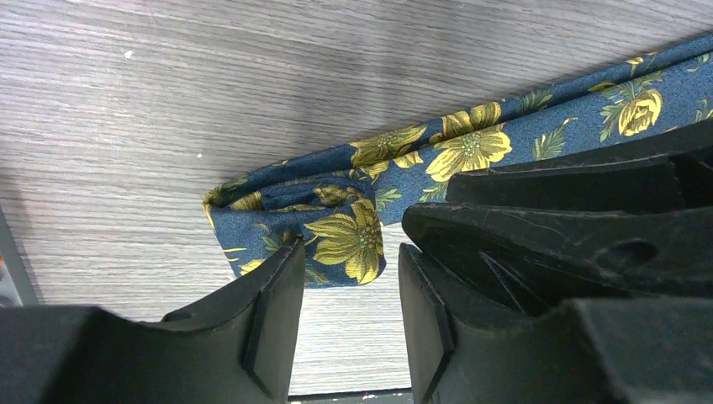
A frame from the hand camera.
I'm wondering how far point (322, 236) is from point (454, 121). Answer in cm.
8.3 centimetres
How far are point (439, 128) and point (521, 310) from each other in cm?
9.6 centimetres
What's the distance to point (242, 54) from the camera position in cm?
14.3 centimetres
ok so point (322, 236) and point (148, 386), which one is further away from the camera in this shot
Point (322, 236)
What's the z-distance of point (454, 121) from the camera in cm?
16.9 centimetres
How far away does point (439, 128) sit from the point where this was shot in cm?
16.9 centimetres
